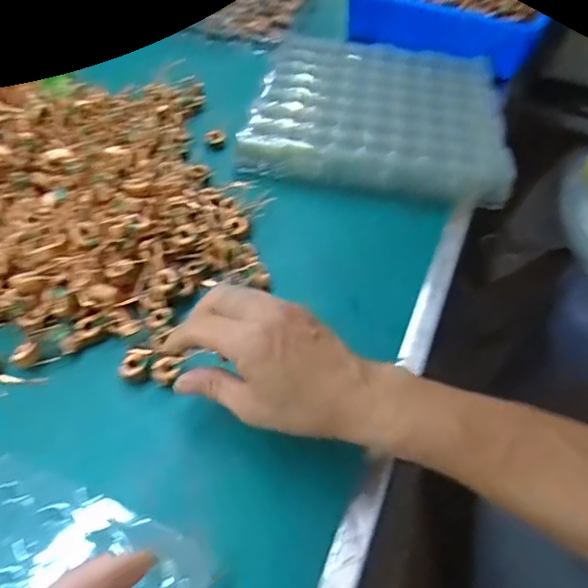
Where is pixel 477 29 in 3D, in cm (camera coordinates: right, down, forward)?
(25.1, -36.2, 73.1)

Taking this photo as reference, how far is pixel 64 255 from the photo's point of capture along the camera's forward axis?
0.416m

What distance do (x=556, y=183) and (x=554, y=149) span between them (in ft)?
0.194

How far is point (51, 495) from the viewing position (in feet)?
1.085

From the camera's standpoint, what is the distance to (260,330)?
30.9 cm

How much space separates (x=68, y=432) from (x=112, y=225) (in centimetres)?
16.4

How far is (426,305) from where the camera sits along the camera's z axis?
1.485 feet

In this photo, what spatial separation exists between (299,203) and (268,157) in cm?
6.6

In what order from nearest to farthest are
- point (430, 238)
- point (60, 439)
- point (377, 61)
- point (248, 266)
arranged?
point (60, 439)
point (248, 266)
point (430, 238)
point (377, 61)

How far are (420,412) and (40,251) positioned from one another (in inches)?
12.06

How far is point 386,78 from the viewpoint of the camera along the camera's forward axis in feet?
2.246

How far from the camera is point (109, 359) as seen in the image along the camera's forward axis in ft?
1.333

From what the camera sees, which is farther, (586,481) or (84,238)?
(84,238)

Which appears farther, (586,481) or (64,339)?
(64,339)

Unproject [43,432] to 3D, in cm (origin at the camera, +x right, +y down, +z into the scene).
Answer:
(-17.0, 9.4, 36.2)

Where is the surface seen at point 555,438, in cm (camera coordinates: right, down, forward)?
(16.1, 8.9, 32.9)

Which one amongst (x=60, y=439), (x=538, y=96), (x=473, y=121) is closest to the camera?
(x=60, y=439)

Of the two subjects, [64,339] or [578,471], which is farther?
[64,339]

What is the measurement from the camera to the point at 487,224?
49.17 inches

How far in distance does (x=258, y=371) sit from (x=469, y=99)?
516mm

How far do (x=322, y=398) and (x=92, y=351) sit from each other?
0.637ft

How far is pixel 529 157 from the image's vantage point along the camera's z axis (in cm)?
103.0

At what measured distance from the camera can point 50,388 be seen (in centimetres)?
38.6
